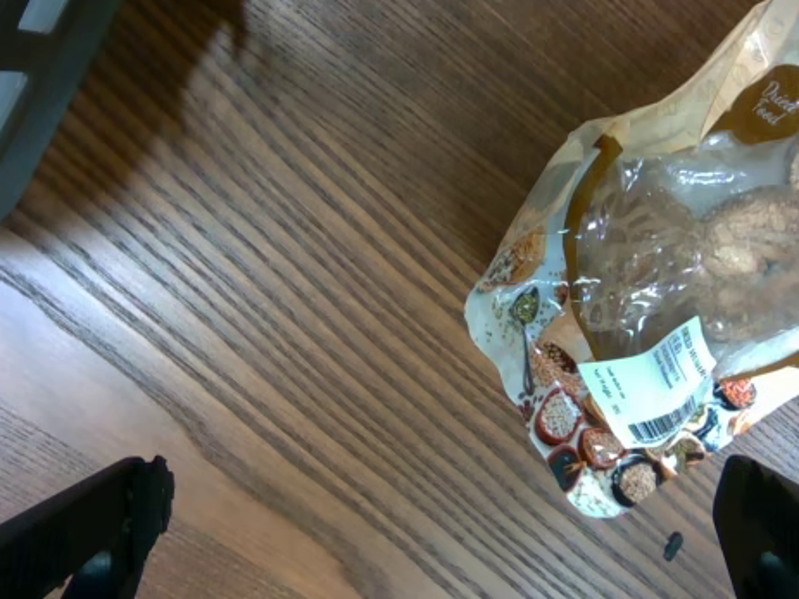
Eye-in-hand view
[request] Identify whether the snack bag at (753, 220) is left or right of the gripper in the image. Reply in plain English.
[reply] Right, as far as I can tell.
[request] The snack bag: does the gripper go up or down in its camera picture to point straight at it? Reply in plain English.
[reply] Up, in the image.
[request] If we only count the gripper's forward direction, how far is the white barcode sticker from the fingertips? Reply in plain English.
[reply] Approximately 73 millimetres.
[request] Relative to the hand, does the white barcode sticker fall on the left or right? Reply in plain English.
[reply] I'm going with right.
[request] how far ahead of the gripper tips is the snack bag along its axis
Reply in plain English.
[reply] About 76 millimetres.
